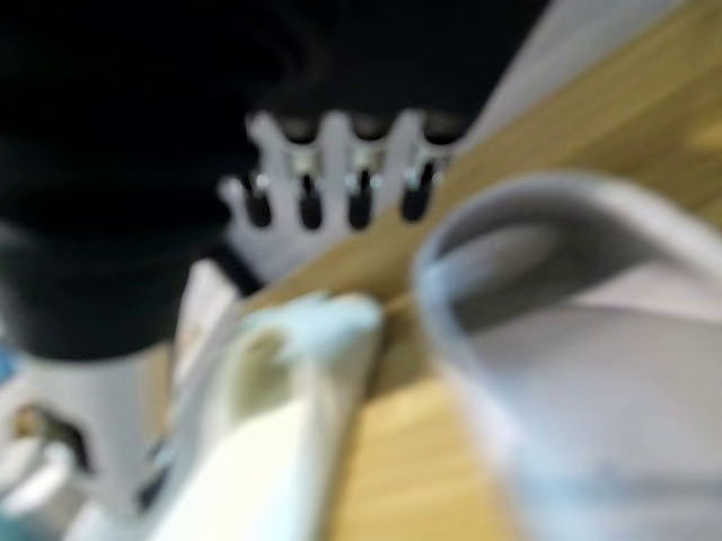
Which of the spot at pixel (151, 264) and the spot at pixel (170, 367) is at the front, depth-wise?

the spot at pixel (151, 264)

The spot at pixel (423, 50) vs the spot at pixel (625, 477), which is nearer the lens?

the spot at pixel (423, 50)

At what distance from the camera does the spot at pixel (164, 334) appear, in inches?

3.8 in

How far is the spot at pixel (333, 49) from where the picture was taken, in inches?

2.7 in

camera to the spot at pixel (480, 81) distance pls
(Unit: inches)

3.2 in

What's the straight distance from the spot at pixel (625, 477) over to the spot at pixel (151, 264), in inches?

6.6 in

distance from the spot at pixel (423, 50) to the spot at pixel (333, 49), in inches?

0.7 in

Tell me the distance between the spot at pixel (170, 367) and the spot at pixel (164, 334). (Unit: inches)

3.9 in

